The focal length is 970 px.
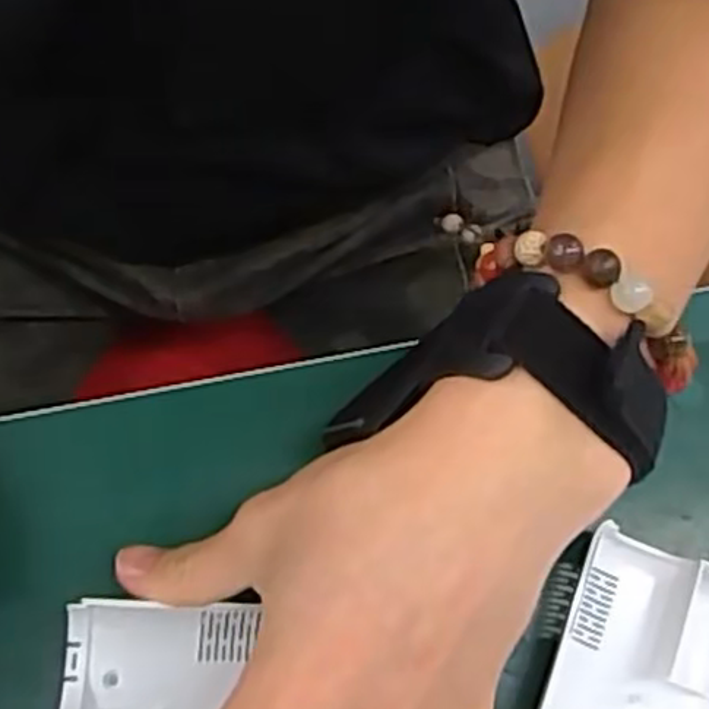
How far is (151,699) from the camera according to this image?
296mm

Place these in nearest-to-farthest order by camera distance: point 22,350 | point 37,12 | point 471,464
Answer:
point 471,464, point 37,12, point 22,350

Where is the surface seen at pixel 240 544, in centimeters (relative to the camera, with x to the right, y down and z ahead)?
(-3.1, 5.2, 26.5)

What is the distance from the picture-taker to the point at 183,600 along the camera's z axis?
0.920 feet

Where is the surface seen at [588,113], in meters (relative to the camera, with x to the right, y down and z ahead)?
(0.070, -0.071, 0.291)

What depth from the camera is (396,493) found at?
0.233 meters

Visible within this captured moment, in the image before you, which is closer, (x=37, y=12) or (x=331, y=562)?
(x=331, y=562)

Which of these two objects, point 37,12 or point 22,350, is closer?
point 37,12

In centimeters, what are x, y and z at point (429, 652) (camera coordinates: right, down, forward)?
(1.8, 7.2, 23.3)

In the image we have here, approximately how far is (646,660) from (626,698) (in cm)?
1.5

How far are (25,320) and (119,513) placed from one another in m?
0.222

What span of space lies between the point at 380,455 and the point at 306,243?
0.922 ft

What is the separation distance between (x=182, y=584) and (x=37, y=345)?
10.76 inches

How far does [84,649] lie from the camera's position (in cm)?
29.5

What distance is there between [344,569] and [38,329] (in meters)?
0.336

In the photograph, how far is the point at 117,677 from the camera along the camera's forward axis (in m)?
0.296

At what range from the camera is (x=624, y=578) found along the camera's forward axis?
0.330m

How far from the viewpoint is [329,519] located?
23.9 centimetres

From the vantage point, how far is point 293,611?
0.774 feet

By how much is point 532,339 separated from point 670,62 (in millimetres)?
100

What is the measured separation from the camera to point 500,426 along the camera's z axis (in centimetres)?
23.5

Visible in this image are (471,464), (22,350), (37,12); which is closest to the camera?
(471,464)

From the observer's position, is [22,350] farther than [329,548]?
Yes
